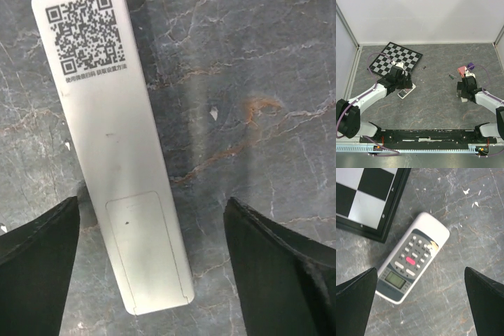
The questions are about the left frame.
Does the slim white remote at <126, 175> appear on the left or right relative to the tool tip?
The answer is left.
